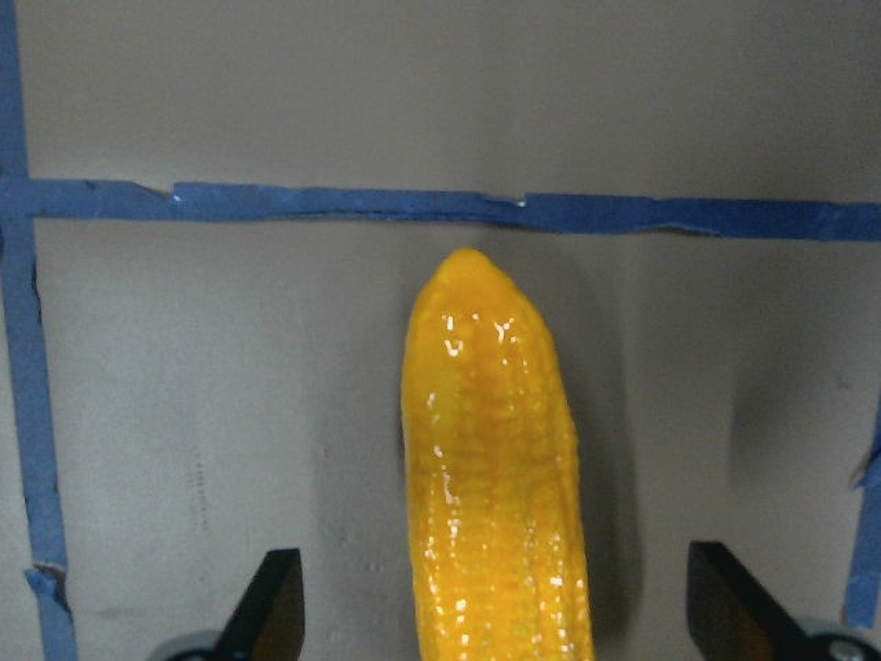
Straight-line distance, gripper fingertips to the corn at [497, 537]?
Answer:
2.6 cm.
